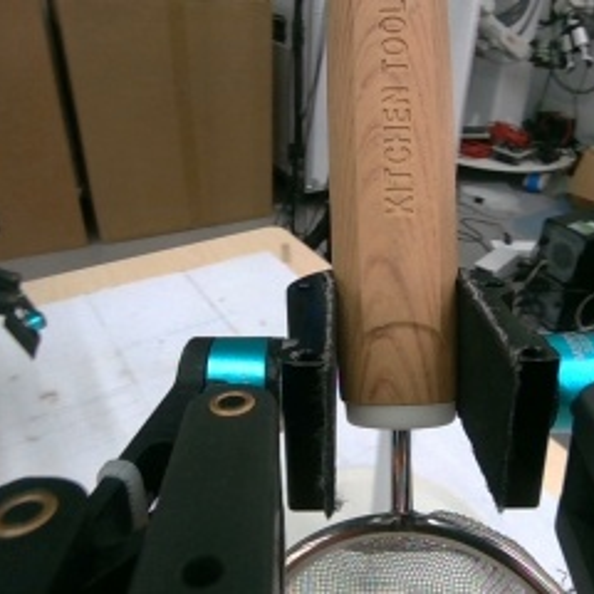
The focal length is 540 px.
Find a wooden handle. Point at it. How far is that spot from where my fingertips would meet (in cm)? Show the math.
Where the fingertips would meet: pixel (380, 327), depth ≈ 11.2 cm
Wooden handle: pixel (392, 149), depth ≈ 9.5 cm
Forward = object depth − fingertip depth = 9.5 − 11.2 = -1.7 cm
Right of the fingertips ≈ 0.1 cm
Down from the fingertips ≈ -3.2 cm
Total distance = √(forward² + right² + down²) = √((-1.7)² + 0.1² + (-3.2)²) = 3.6 cm
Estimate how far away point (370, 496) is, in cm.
44.2
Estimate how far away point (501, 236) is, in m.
2.557
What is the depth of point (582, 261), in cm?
172.0
